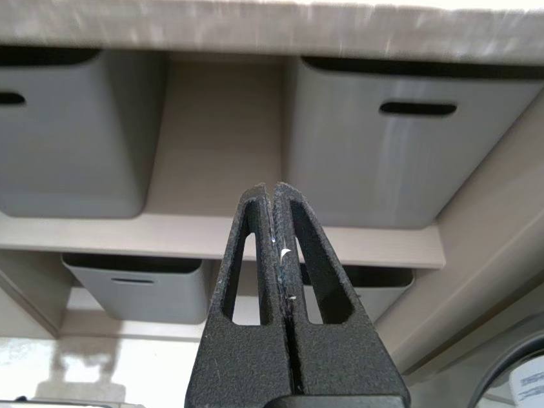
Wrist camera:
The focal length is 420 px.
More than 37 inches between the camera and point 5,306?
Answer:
nope
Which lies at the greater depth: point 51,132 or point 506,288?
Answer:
point 506,288
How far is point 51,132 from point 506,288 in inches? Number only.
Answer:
23.1
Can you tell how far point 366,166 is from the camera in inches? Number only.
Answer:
20.0
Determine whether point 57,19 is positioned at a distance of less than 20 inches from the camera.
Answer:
yep
